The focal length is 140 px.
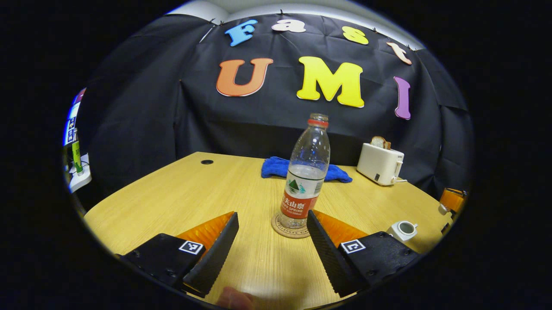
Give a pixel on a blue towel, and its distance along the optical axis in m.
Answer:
[280, 168], 0.490 m

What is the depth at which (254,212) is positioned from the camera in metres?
0.26

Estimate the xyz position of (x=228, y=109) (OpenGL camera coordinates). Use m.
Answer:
(-0.213, 0.254, -0.569)

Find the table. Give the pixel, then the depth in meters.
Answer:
[181,193], 0.267 meters

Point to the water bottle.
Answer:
(305, 172)

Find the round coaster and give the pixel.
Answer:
[288,226]

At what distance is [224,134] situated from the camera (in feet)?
1.98

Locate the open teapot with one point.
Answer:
(403, 230)

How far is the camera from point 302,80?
508mm

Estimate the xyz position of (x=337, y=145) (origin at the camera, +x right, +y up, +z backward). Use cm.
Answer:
(27.9, 6.5, -57.3)

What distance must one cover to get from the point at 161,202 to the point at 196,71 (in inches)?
29.67

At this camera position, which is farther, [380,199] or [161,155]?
[161,155]

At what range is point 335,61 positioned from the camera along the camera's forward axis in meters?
0.46

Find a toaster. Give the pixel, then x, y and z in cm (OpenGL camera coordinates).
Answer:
(379, 162), at (38.4, -2.1, -40.3)

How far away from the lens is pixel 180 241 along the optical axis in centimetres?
6.2

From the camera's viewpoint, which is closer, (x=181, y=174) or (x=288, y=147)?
(x=181, y=174)

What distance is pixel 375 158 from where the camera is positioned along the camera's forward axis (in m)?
0.43

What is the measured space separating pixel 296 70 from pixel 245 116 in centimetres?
33.7

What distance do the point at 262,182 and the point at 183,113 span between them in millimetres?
613

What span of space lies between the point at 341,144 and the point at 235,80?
60.5cm

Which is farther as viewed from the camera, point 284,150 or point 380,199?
point 284,150

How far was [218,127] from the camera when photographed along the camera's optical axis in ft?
1.95

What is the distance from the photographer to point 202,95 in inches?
22.08
